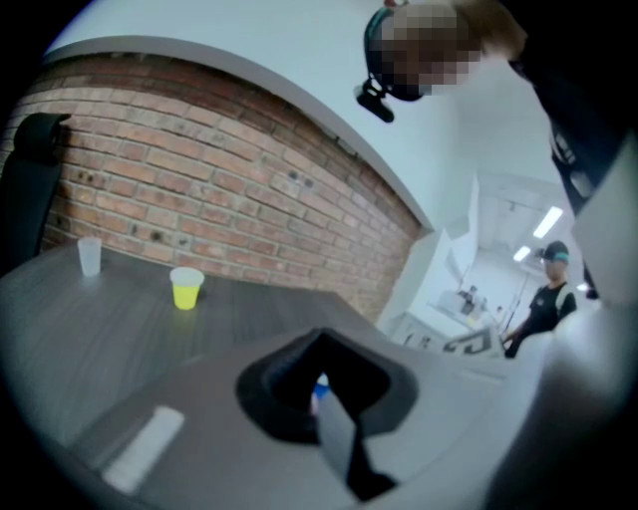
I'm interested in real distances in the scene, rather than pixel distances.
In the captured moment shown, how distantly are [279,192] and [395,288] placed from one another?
1135 mm

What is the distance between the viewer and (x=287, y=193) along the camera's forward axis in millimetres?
512

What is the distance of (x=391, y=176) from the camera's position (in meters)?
0.619

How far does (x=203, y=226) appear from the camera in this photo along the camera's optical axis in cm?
40.4

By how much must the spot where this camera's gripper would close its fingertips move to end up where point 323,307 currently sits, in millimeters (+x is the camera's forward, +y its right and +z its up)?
(469, 7, -153)

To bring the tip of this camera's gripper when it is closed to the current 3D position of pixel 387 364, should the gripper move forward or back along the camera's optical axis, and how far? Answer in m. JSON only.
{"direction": "back", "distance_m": 0.056}

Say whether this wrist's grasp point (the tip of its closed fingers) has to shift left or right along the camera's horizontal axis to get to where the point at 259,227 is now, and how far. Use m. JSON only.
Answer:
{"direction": "left", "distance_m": 0.216}

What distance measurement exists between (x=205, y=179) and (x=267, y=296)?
1.396 feet

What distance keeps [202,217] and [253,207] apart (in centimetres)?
16.7

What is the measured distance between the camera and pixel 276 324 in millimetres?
377

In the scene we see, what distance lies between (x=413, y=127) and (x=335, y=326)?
3.235 ft

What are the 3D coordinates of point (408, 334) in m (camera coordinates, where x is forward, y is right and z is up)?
(0.891, 0.615, -0.549)

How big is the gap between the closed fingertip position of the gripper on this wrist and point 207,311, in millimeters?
348

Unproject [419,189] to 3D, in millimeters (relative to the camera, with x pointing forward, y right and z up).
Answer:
(709, 551, 365)

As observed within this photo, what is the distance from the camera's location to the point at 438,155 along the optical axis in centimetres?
74.5

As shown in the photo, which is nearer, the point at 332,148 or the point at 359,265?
the point at 332,148

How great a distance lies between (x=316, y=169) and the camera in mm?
534

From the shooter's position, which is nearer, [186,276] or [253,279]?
[186,276]

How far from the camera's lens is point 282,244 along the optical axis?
0.563 m

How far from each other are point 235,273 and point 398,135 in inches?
34.78

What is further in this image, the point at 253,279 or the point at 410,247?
the point at 410,247

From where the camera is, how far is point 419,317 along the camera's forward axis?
88.4 centimetres

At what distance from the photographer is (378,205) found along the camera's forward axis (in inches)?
30.08

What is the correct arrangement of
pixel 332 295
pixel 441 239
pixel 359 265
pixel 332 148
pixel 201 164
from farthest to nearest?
pixel 441 239 → pixel 359 265 → pixel 332 295 → pixel 332 148 → pixel 201 164

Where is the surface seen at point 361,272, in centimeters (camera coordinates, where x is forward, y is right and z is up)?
(86.1, 24.4, -10.0)

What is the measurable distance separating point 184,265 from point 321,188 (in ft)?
1.866

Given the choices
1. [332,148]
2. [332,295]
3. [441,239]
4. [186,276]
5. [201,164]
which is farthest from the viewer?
[441,239]
